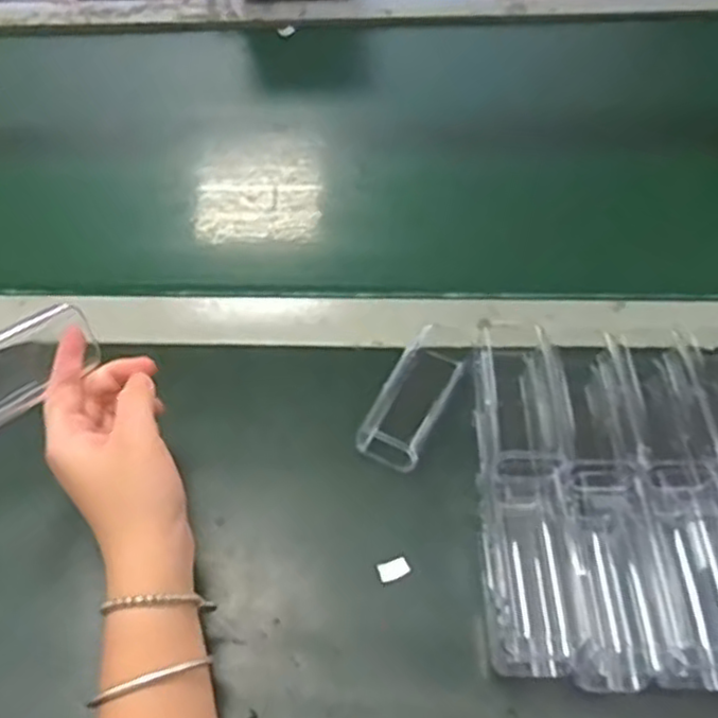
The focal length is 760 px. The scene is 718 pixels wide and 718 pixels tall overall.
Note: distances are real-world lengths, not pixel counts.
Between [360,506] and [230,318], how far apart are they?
0.18 metres

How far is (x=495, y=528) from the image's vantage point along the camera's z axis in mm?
436

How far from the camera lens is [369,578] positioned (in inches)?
16.96

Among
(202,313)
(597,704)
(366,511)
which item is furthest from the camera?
(202,313)

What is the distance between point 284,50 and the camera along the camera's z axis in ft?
2.66

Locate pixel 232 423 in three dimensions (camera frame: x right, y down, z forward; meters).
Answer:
(-0.084, 0.043, 0.490)

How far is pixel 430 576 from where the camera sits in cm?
43.2

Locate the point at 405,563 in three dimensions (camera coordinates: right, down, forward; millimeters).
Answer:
(26, 119, 436)

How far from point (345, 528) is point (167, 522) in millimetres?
119

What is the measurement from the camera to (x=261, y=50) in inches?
31.90

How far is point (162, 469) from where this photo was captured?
1.247 ft

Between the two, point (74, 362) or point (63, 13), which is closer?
point (74, 362)

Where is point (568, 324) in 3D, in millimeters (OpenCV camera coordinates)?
(147, -23, 567)

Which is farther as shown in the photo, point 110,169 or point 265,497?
point 110,169

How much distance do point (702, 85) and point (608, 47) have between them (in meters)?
0.10

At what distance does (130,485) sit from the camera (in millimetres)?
366

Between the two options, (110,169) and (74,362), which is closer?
(74,362)

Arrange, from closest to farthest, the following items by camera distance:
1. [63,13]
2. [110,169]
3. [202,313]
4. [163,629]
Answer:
[163,629], [202,313], [110,169], [63,13]

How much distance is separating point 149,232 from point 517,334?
338 mm

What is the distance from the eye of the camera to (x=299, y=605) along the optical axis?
0.42 metres

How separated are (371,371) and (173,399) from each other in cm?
13.5

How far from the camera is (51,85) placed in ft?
2.50

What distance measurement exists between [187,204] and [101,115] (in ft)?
0.51
